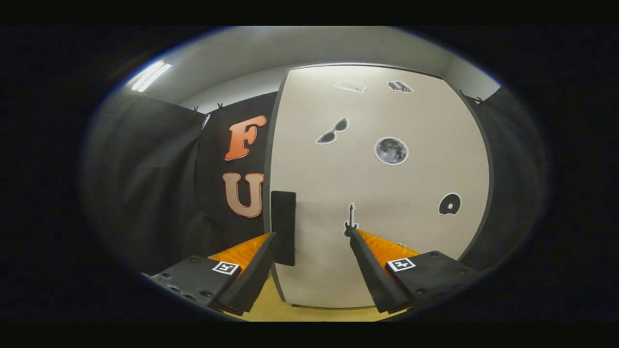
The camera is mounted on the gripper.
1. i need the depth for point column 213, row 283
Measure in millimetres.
49 millimetres
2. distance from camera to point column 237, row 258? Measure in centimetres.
8.7 centimetres
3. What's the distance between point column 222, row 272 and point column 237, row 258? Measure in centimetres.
2.6 centimetres
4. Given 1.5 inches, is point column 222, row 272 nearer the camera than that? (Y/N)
N
